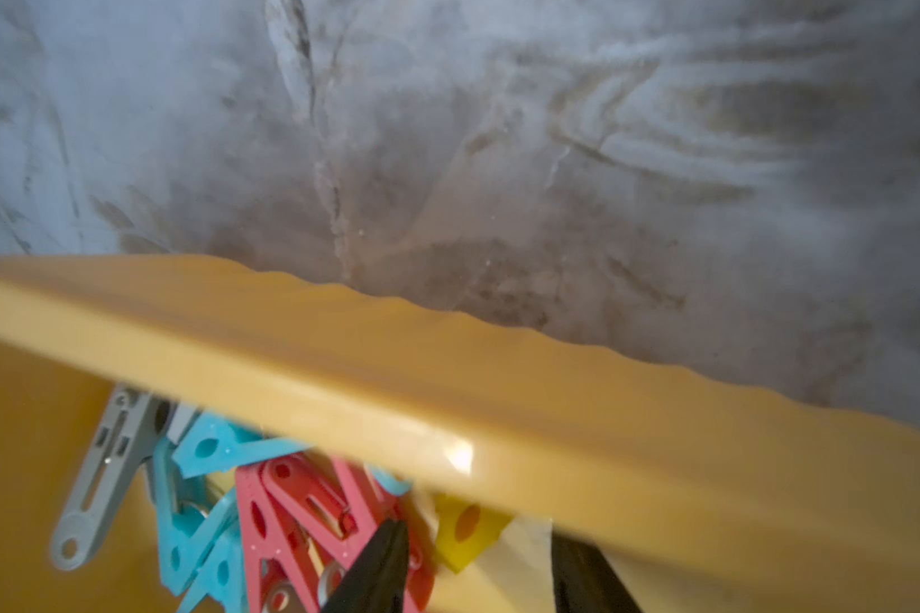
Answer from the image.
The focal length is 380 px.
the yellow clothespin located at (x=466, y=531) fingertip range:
0.6 cm
